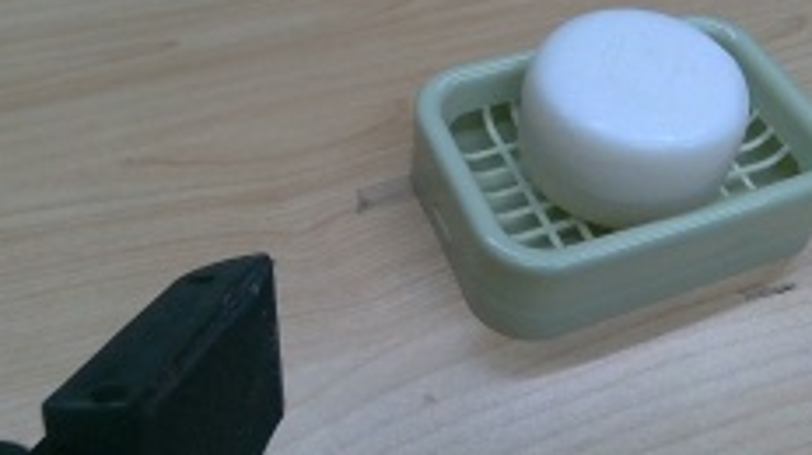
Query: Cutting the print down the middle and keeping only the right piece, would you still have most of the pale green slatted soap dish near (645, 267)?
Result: yes
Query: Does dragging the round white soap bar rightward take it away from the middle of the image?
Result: yes
